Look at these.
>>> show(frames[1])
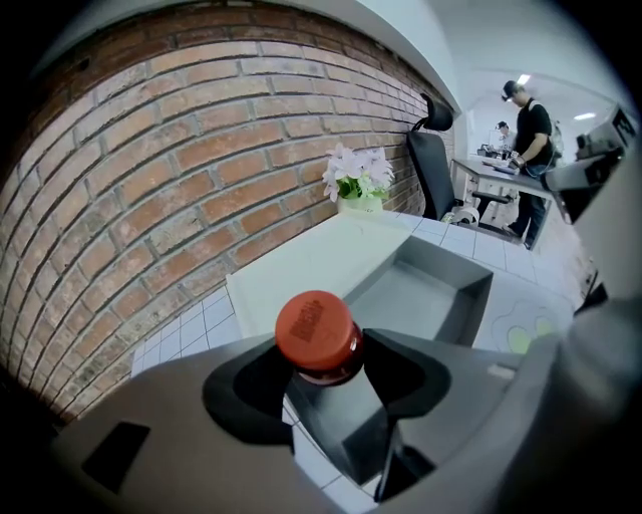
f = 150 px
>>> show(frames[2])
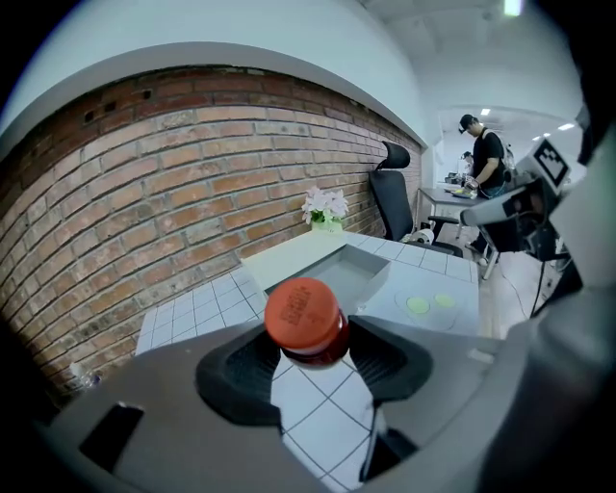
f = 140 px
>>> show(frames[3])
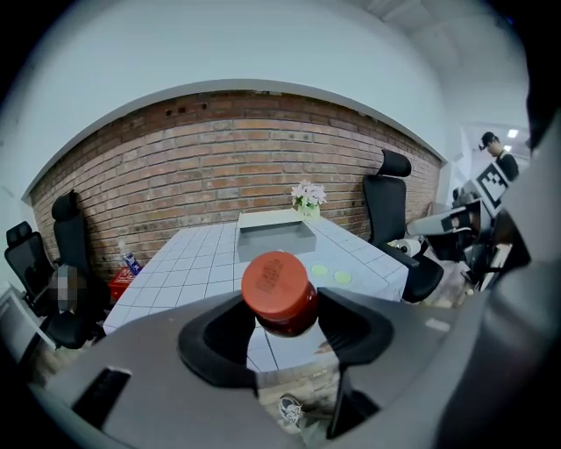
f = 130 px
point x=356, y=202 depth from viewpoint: 91 centimeters.
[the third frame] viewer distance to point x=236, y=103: 51 centimeters.
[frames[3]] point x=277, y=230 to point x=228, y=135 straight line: 53 centimeters.
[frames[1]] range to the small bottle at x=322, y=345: 6 centimeters.
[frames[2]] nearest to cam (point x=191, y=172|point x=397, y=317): Point x=397, y=317.
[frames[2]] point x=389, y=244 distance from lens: 46 centimeters.
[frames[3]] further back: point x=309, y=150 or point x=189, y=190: Point x=309, y=150.
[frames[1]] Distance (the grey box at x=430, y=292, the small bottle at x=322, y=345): 19 centimeters.
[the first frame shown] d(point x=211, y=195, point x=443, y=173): 110 centimeters.
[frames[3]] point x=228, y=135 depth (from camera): 56 centimeters.
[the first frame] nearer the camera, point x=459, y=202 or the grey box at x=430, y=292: The grey box at x=430, y=292.
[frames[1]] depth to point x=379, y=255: 18 centimeters.
